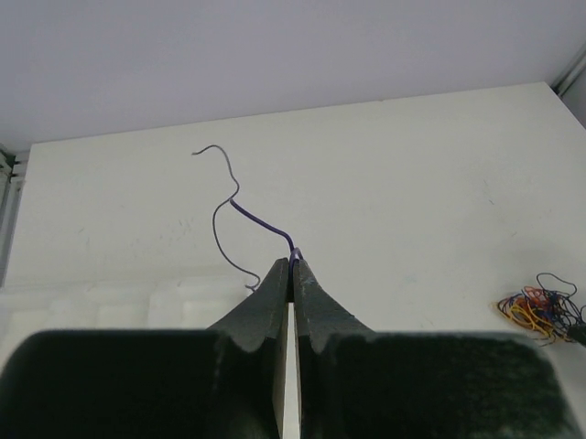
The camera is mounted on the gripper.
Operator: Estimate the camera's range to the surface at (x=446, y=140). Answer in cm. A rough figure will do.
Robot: 71 centimeters.
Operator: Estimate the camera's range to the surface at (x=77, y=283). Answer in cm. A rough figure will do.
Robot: 53 centimeters.
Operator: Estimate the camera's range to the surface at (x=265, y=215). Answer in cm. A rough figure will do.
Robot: 61 centimeters.
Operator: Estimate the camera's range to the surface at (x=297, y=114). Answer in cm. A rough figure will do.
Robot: 73 centimeters.
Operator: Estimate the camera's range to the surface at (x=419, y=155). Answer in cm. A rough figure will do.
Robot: 69 centimeters.
